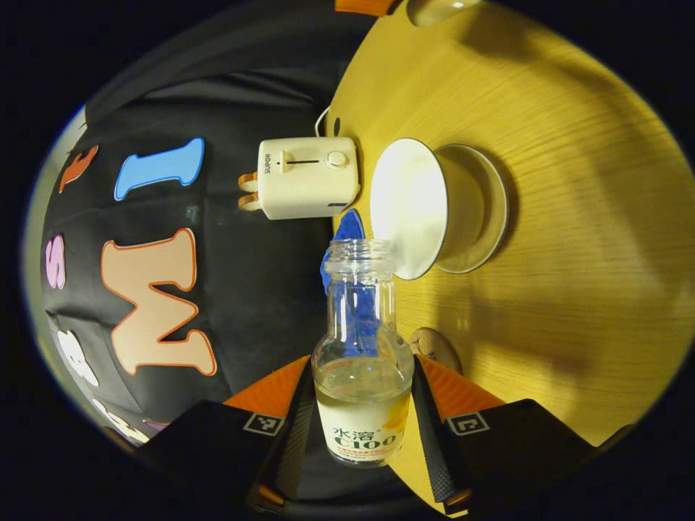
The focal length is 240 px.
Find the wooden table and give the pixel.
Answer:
(589, 239)

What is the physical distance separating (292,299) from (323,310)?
0.077 m

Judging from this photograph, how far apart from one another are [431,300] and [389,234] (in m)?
0.090

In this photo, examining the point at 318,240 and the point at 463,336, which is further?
the point at 318,240

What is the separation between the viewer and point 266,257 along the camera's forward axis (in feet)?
1.527

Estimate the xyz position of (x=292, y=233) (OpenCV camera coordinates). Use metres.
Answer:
(-0.120, -0.067, 0.491)

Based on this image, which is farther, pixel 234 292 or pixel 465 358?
pixel 234 292

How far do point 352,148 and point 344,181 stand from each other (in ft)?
0.206

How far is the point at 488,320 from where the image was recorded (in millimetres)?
123

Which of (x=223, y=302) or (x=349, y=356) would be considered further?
(x=223, y=302)

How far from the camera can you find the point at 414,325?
0.220 m

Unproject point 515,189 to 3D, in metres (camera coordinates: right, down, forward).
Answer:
(0.089, -0.044, 0.095)

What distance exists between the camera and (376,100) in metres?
0.247

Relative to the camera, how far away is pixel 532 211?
87mm

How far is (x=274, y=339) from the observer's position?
0.450 meters

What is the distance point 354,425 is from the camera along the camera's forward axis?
0.299 feet

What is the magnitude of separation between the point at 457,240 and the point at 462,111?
11.3 centimetres

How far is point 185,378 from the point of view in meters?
0.362
